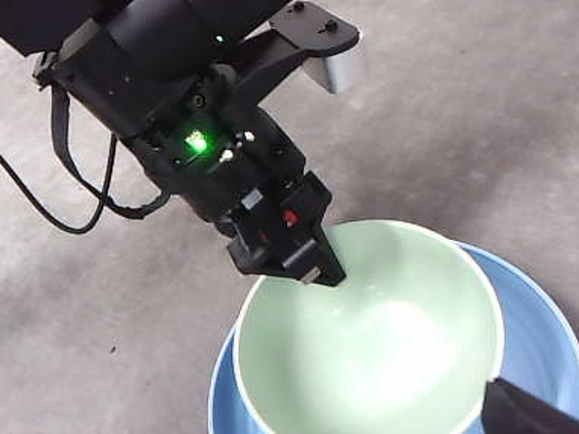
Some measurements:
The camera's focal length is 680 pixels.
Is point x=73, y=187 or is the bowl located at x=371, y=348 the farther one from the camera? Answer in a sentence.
I think point x=73, y=187.
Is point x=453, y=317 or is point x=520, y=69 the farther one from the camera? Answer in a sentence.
I think point x=520, y=69.
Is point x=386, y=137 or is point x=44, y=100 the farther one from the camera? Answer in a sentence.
I think point x=44, y=100.
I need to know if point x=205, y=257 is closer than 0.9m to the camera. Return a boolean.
True
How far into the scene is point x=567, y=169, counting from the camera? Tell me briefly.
0.454m or so.
